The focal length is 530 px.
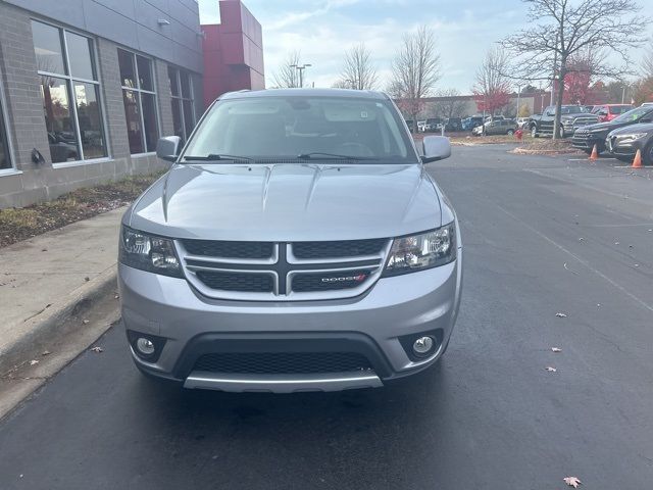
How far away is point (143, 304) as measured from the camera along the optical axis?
2.65 metres

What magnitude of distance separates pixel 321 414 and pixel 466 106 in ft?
256

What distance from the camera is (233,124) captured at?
4.22 metres

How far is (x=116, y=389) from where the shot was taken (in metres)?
3.38

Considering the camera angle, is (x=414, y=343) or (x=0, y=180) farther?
(x=0, y=180)

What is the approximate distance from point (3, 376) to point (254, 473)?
211 cm

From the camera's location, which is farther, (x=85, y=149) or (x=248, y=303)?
(x=85, y=149)

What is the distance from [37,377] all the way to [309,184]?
90.6 inches

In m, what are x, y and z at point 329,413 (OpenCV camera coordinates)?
(0.01, 0.98, 3.05)

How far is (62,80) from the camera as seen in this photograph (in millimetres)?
10906

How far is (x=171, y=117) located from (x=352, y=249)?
17.0 m

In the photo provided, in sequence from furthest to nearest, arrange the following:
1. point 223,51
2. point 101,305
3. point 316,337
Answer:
point 223,51 → point 101,305 → point 316,337

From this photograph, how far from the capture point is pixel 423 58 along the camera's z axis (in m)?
46.2

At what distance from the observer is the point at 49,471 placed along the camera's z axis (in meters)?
2.61

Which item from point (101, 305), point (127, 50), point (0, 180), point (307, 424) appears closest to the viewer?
point (307, 424)

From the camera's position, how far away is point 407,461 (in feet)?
8.59

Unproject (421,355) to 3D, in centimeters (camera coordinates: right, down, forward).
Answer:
(49, 57, 270)

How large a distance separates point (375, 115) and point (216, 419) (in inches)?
104

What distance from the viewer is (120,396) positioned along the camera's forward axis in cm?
329

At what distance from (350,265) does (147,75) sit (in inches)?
607

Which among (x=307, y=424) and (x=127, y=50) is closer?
(x=307, y=424)

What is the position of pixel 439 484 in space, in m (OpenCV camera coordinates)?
(0.52, 1.11, 2.46)

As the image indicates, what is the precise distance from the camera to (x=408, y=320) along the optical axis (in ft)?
8.41
